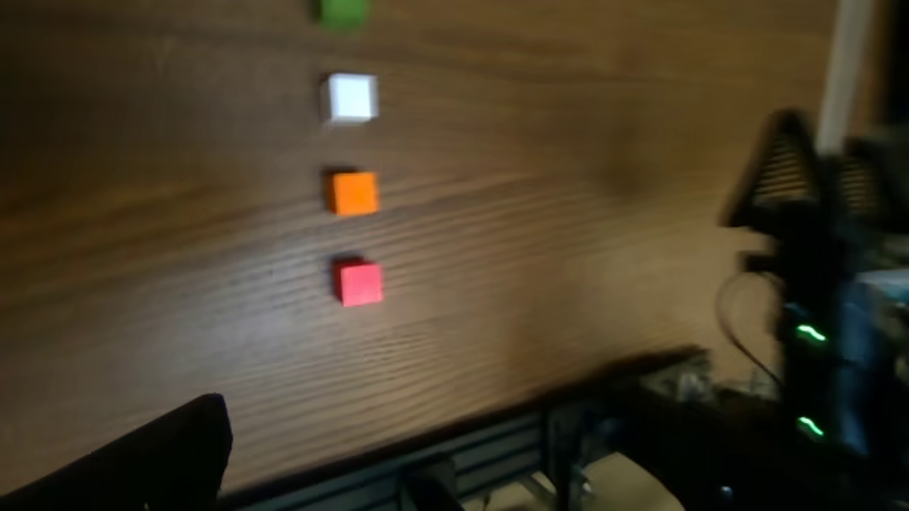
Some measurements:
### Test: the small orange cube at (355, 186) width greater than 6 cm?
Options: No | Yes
No

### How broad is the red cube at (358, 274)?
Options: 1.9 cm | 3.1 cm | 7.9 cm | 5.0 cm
3.1 cm

